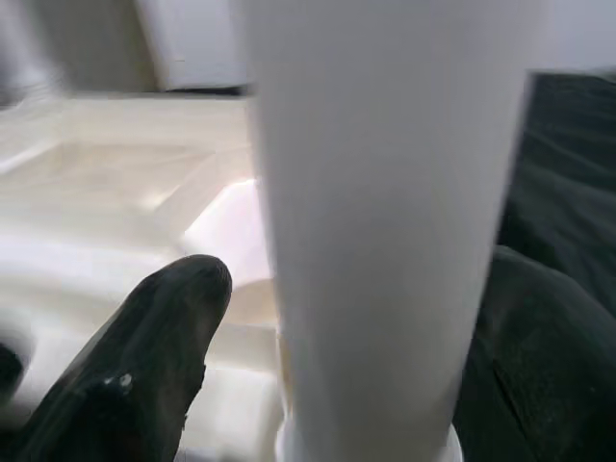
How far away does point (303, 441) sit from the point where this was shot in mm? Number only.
85

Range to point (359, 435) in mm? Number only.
76

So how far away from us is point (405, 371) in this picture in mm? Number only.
66

